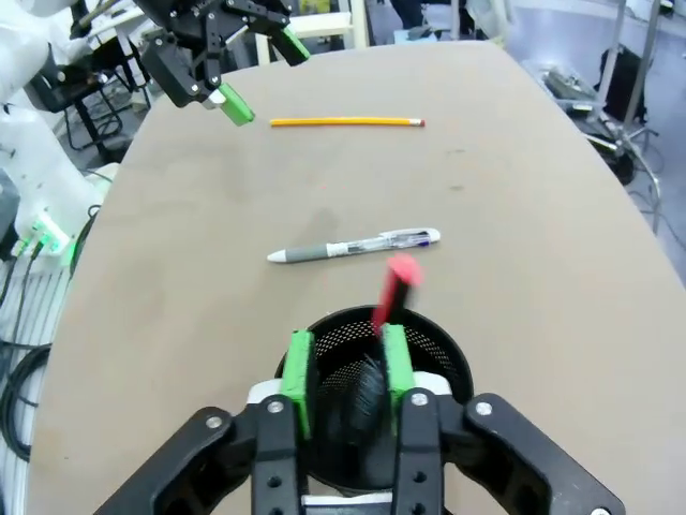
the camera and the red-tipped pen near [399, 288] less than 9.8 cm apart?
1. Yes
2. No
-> 2. No
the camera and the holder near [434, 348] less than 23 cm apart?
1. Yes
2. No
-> 1. Yes
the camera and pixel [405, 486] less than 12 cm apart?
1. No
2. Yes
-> 2. Yes
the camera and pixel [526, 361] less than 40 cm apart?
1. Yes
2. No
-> 1. Yes
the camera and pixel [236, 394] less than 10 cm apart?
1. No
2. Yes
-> 1. No
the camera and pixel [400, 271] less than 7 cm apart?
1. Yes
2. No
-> 2. No
